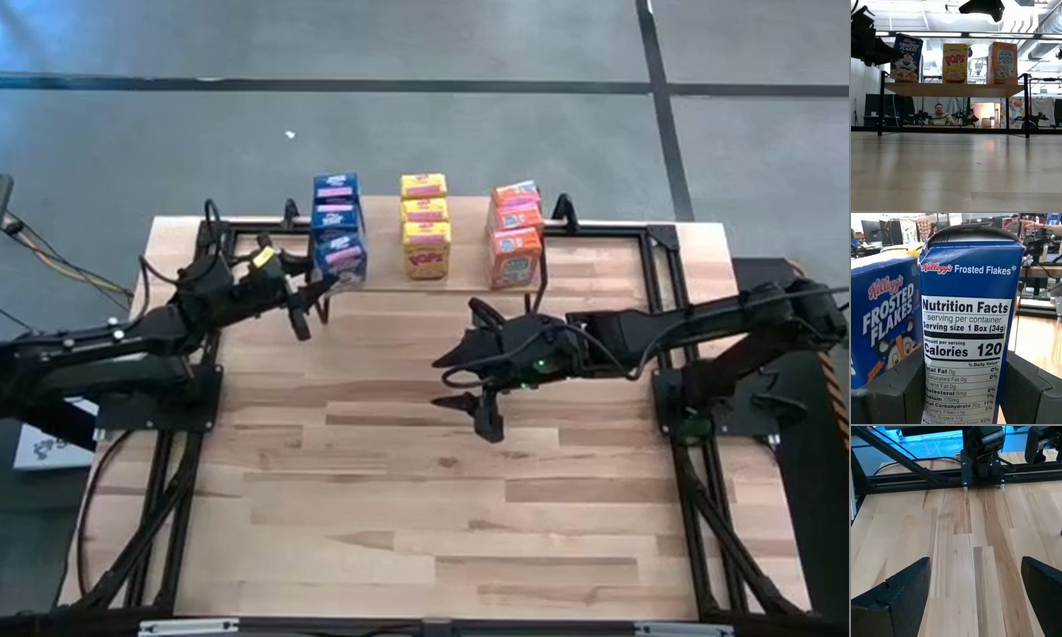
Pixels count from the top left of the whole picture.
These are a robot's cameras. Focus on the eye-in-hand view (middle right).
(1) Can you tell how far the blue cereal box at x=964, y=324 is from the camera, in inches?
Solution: 2.9 inches
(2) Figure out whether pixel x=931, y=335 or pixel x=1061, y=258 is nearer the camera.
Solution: Pixel x=931, y=335
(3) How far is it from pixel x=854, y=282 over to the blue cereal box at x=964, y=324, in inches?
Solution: 2.3 inches
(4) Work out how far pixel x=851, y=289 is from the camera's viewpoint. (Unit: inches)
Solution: 3.5 inches
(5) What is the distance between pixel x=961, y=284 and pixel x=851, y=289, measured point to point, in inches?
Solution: 2.2 inches
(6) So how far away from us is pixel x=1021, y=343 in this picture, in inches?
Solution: 20.8 inches
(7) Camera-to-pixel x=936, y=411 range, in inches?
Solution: 3.4 inches
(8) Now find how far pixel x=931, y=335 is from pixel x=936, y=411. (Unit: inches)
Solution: 1.5 inches
